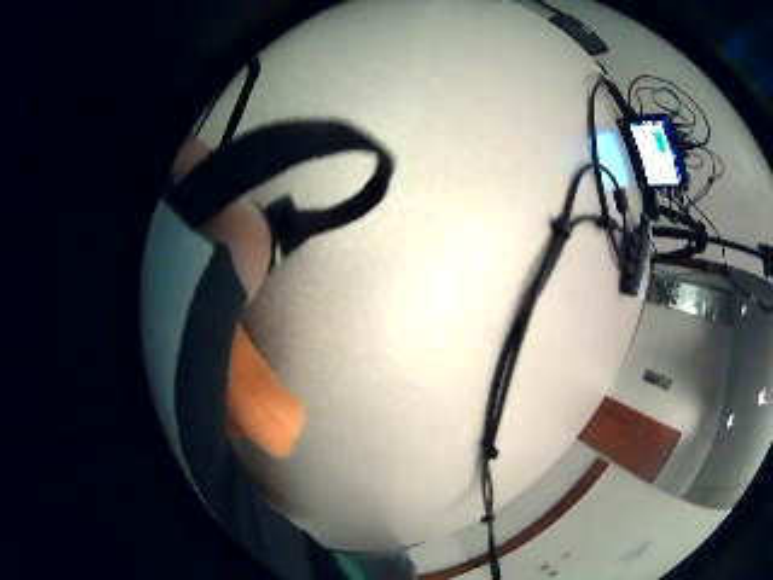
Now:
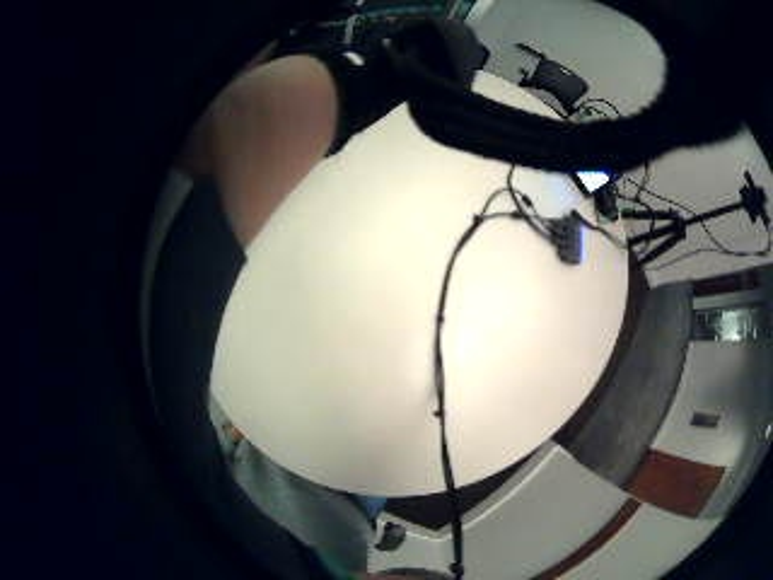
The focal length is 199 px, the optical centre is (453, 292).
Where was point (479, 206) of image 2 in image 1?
[561, 200]
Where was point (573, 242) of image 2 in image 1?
[640, 270]
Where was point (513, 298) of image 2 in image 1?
[573, 367]
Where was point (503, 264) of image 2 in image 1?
[577, 322]
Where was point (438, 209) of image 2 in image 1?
[487, 205]
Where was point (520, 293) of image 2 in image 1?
[582, 357]
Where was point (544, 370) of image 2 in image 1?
[573, 419]
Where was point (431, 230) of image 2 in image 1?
[469, 280]
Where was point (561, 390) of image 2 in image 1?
[580, 424]
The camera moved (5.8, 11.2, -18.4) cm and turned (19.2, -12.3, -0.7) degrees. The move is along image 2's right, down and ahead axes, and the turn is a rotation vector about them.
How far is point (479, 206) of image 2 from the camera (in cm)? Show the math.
Match in image 1: (561, 200)
Lens distortion: too large to triangulate
Depth by eye ≈ 29.3 cm
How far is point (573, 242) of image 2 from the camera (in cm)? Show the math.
Match in image 1: (640, 270)
Lens distortion: too large to triangulate
Depth by eye ≈ 30.4 cm
